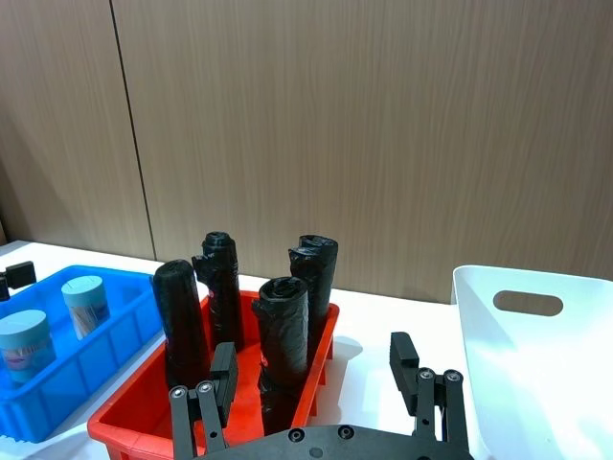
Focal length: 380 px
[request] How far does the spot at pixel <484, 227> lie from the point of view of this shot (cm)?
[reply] 54.5
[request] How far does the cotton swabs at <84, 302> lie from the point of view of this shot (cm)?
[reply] 48.7
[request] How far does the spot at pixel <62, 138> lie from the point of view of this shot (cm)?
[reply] 71.9
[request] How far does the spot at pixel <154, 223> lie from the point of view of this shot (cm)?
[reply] 72.1
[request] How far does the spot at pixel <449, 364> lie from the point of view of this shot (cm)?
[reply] 47.3
